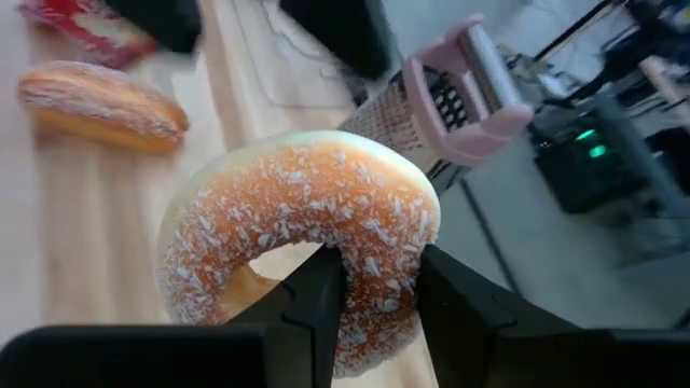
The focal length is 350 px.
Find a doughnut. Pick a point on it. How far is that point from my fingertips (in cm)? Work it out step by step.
Where the fingertips would meet: at (379, 256), depth: about 10.9 cm
Doughnut: at (82, 98), depth: about 30.8 cm
Forward = object depth - fingertip depth = 30.8 - 10.9 = 19.9 cm
Right of the fingertips: about -24.4 cm
Down from the fingertips: about -10.5 cm
Total distance = sqrt(forward^2 + right^2 + down^2) = sqrt(19.9^2 + (-24.4)^2 + (-10.5)^2) = 33.2 cm
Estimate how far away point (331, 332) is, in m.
0.081
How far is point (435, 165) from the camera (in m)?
0.317
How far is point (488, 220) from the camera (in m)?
2.100
